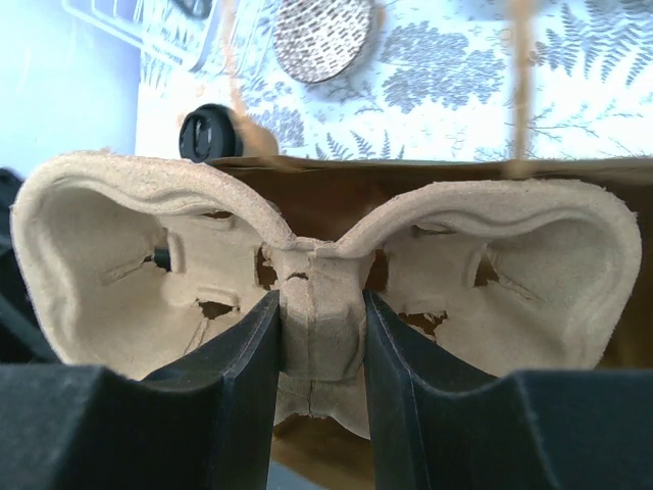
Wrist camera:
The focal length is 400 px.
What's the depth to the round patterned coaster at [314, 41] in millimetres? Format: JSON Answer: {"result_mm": 447}
